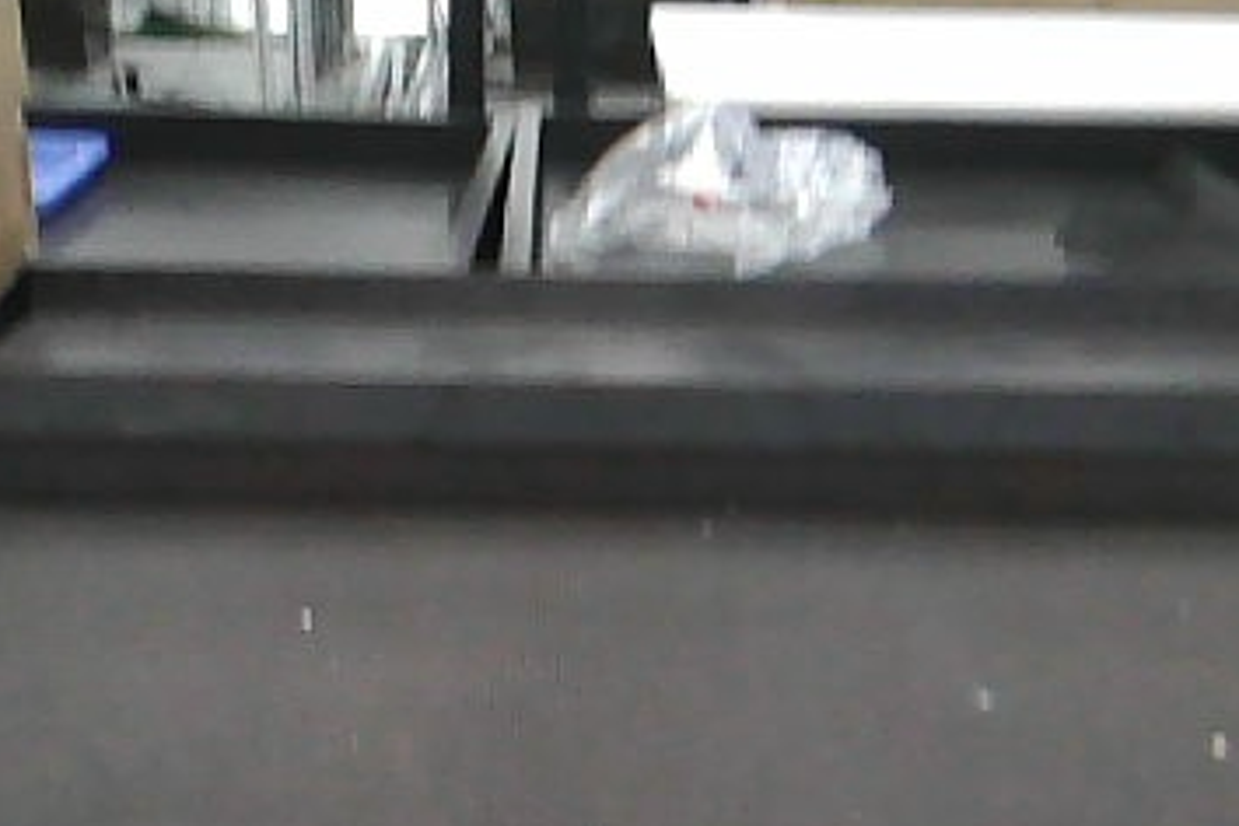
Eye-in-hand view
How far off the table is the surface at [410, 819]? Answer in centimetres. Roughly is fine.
Approx. 0 centimetres.
